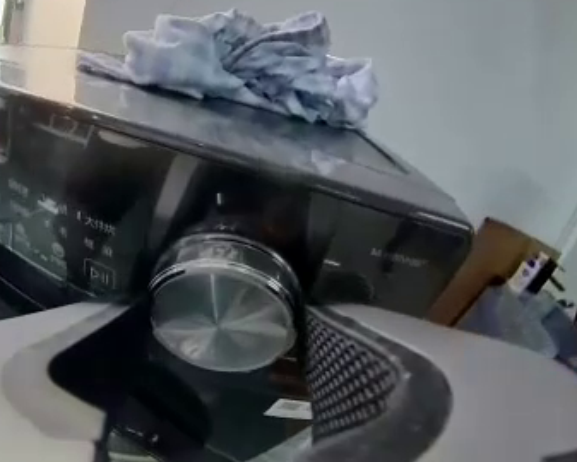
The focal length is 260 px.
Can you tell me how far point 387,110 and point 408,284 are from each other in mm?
778

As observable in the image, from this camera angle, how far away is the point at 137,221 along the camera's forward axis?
96 mm

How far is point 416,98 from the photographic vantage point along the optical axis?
2.372 feet

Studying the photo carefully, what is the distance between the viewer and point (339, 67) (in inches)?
9.87

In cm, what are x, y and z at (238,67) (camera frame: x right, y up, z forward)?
(-3.9, 14.3, 19.4)

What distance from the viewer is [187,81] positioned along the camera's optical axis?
0.463 feet

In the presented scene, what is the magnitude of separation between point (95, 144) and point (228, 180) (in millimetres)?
57

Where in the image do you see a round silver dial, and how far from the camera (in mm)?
[225, 305], 85 mm

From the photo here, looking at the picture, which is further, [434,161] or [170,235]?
[434,161]

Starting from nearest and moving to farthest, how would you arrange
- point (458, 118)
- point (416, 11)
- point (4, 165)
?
point (4, 165)
point (416, 11)
point (458, 118)

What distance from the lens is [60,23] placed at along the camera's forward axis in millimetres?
707

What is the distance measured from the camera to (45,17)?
677mm

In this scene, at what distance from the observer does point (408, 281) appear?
119 millimetres

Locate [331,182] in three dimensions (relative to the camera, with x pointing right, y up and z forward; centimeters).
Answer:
(1.9, 2.0, 11.0)

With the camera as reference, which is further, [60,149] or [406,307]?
[406,307]

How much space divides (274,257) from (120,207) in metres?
0.066

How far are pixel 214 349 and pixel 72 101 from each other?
0.114m

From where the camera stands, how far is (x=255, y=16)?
58.9 cm
